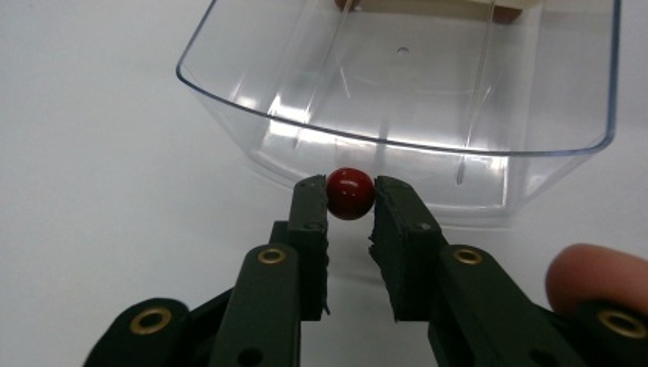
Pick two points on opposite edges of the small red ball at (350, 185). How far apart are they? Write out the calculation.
Real span ≈ 1.6 cm
Edges: (350, 168), (350, 219)
Span in pixels = 219 - 168 = 51 px
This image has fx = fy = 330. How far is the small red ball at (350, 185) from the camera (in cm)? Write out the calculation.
Distance from the camera = focal length · real span / span in pixels = 330 · 1.6 / 51 = 10.4 cm
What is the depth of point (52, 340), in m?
0.13
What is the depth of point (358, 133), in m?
0.17
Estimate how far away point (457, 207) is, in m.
0.14
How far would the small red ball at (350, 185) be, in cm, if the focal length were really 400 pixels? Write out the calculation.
Distance from the camera = focal length · real span / span in pixels = 400 · 1.6 / 51 = 12.5 cm
